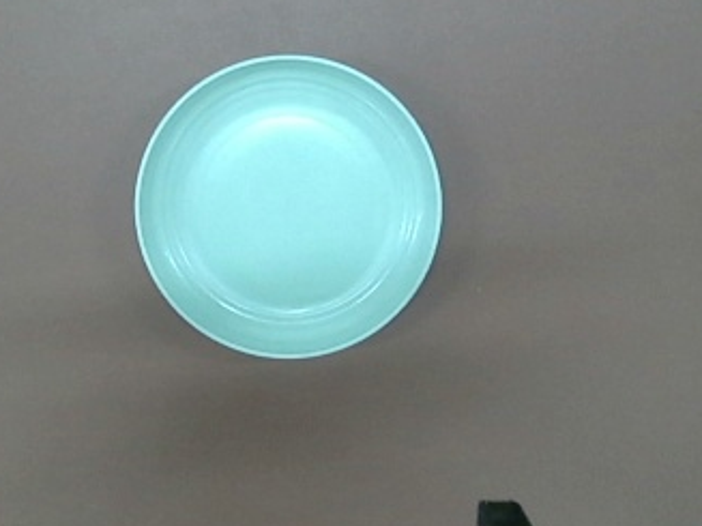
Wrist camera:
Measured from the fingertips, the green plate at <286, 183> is 39.5 centimeters away.
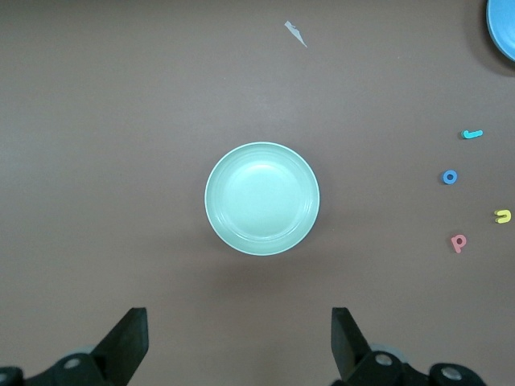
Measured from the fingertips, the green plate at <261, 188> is 39.6 centimeters away.
